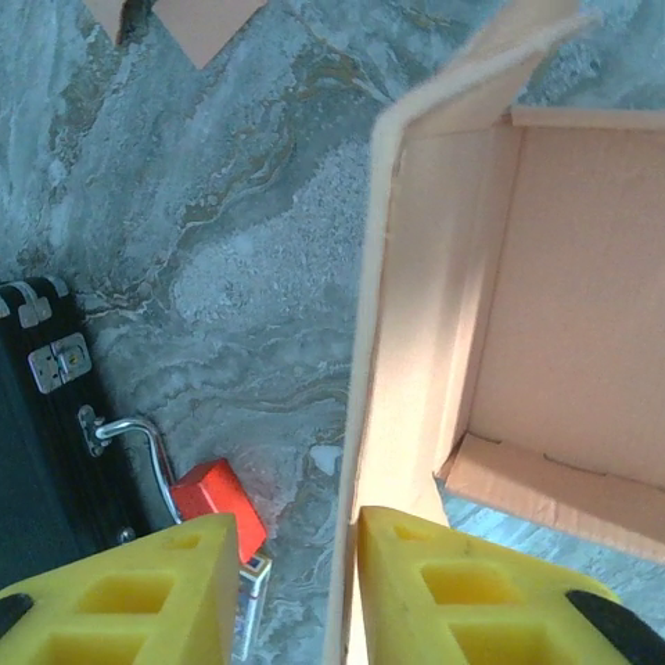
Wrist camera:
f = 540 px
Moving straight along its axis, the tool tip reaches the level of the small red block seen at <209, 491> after 0.184 m.
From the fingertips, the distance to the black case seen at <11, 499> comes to 0.330 m.
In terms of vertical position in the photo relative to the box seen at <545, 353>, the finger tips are further down.
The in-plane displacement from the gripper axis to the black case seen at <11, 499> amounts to 0.186 m to the left and 0.179 m down.
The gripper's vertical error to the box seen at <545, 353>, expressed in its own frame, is 0.032 m down.
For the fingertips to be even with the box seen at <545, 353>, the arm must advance 0.130 m.
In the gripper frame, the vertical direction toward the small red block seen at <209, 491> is down.
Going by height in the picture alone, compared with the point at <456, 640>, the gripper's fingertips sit higher.
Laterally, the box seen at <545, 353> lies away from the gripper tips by 0.105 m to the right.
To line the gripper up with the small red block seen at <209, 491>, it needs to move 0.050 m to the left.
